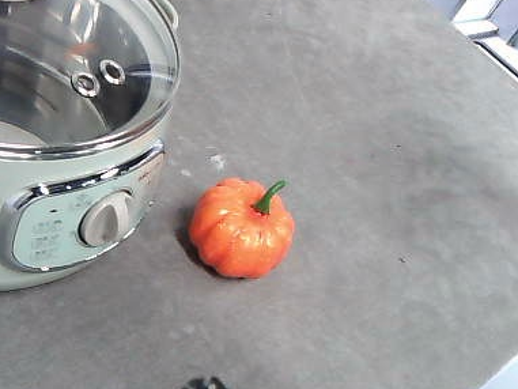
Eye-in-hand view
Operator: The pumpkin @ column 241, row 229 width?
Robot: 0.083 metres.
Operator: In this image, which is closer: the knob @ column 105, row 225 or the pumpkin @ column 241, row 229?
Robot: The knob.
